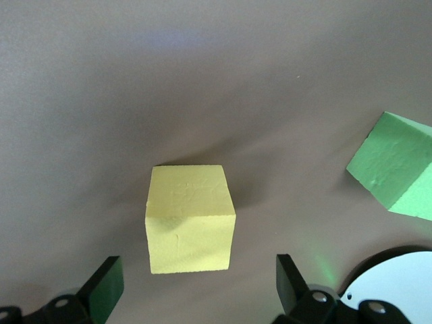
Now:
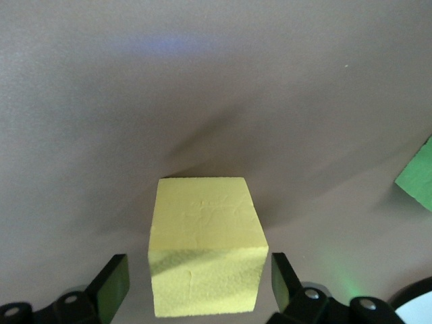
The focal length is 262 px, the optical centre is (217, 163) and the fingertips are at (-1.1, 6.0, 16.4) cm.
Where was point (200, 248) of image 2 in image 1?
[184, 216]
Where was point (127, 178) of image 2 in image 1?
[127, 166]
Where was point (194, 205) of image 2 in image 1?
[180, 186]
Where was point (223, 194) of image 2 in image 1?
[204, 177]
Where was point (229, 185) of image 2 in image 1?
[209, 171]
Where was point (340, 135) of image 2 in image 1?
[300, 130]
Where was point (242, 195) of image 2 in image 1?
[219, 178]
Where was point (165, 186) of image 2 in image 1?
[158, 172]
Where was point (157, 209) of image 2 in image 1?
[151, 189]
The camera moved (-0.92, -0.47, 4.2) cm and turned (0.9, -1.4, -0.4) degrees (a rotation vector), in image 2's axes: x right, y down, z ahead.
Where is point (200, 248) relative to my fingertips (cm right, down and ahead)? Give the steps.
Same point in image 1: (184, 216)
Lens distortion: small
With the camera's turn undone = (184, 216) rotated by (-0.9, 1.4, 0.4) degrees = (190, 220)
Shift in y = 220 - 248 = -28 px
Pixels from centre = 220 - 163 = 57 px
Depth = (focal length * move down - pixels from centre * move ahead) / shift = (262 * (-0.47) - 57 * 4.2) / (-28) = (-123.14 - 239.4) / (-28) = -362.54 / (-28) = 12.9 cm
Right of the camera = (x - centre x) * depth / focal length = (200 - 217) * 12.9 / 262 = -0.8 cm
Down from the camera = (y - centre y) * depth / focal length = (248 - 163) * 12.9 / 262 = 4.2 cm
Offset = (right, down, depth) - fingertips = (-0.8, 4.2, 12.9) - (-1.1, 6.0, 16.4) = (0.3, -1.8, -3.5) cm
Between the fingers? no
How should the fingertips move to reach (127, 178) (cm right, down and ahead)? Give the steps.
Same point in image 1: (127, 166)
Lens distortion: small
With the camera's turn undone = (127, 166) rotated by (-0.9, 1.4, 0.4) degrees = (134, 169)
Shift in y = 169 - 178 = -9 px, too small to triangulate
Estimated depth ~ 16.9 cm
Right of the camera = (x - centre x) * depth / focal length = (127 - 217) * 16.9 / 262 = -5.8 cm
Down from the camera = (y - centre y) * depth / focal length = (178 - 163) * 16.9 / 262 = 1.0 cm
Offset = (right, down, depth) - fingertips = (-5.8, 1.0, 16.9) - (-1.1, 6.0, 16.4) = (-4.7, -5.0, 0.5) cm
Between the fingers? no
